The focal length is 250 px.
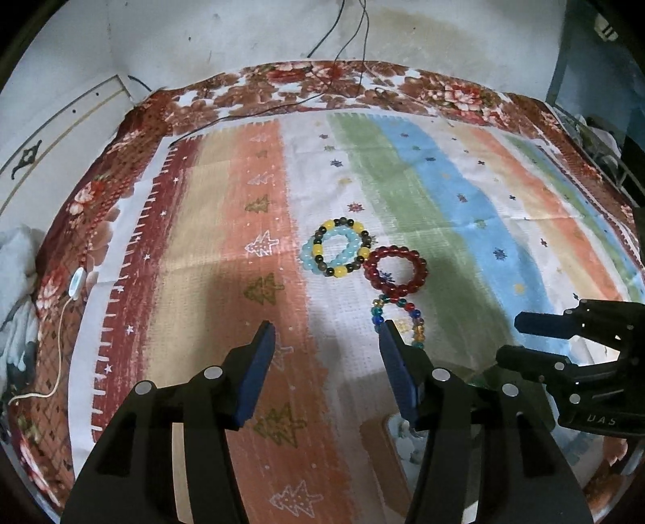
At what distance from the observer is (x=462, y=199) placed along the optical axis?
361mm

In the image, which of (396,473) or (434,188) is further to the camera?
(434,188)

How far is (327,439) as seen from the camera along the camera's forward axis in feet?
0.547

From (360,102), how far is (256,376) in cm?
74.1

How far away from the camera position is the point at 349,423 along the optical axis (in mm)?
178

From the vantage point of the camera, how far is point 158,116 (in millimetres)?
551

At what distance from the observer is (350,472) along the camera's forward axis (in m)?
0.149

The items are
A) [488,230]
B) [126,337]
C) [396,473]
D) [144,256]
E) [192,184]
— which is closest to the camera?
[396,473]

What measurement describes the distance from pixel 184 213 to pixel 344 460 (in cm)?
37.3

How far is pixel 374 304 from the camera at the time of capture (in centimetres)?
25.0

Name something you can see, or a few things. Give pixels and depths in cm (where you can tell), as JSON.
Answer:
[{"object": "floral bedspread", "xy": [306, 85], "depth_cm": 64.5}, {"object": "striped cloth", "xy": [462, 193], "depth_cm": 37.1}, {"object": "white corded switch", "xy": [75, 282]}, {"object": "grey open box", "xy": [378, 448], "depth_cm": 16.4}]

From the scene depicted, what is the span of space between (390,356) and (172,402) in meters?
0.087

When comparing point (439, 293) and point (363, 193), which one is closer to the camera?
point (439, 293)

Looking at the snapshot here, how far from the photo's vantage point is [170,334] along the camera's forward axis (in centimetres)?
21.7

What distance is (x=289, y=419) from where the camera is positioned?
0.175 m

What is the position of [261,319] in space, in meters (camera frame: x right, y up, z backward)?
(-0.064, -0.052, -0.235)

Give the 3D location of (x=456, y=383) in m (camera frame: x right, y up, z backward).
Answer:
(0.044, -0.039, -0.068)

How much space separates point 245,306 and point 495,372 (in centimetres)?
26.8
